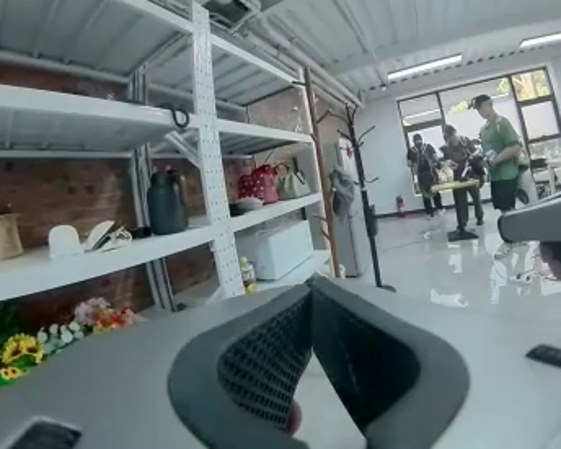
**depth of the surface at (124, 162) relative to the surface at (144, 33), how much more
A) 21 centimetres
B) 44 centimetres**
B

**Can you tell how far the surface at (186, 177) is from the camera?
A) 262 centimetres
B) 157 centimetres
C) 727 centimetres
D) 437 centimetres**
B

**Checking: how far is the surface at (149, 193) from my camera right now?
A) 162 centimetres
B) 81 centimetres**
B

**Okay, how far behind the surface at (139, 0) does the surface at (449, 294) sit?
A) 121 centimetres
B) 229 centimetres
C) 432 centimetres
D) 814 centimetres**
A

